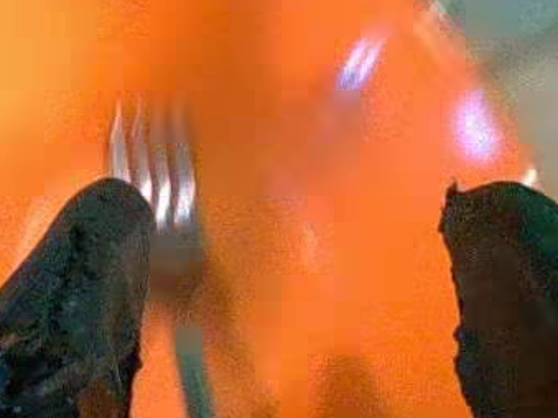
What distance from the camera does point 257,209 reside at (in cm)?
20.1

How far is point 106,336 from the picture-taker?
73mm

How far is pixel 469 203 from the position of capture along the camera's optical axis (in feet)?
0.32

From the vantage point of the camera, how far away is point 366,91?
7.66 inches

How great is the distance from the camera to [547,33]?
10.85 inches

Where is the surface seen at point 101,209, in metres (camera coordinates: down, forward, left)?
(0.000, 0.086, 0.023)

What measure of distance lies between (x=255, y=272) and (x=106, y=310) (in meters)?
0.12

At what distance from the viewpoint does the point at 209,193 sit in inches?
7.83

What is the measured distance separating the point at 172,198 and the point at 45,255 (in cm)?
11.9

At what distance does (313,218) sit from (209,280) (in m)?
0.04

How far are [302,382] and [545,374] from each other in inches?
4.34

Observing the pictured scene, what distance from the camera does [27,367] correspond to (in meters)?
0.06

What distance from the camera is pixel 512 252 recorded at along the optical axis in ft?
0.26

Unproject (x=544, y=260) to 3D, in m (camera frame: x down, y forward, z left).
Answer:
(0.006, 0.075, -0.029)

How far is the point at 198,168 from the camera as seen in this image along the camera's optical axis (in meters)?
0.20

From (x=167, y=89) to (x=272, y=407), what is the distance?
0.09 m

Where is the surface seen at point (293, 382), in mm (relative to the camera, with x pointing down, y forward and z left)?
(45, 179, -4)

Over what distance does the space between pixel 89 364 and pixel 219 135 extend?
0.457 feet
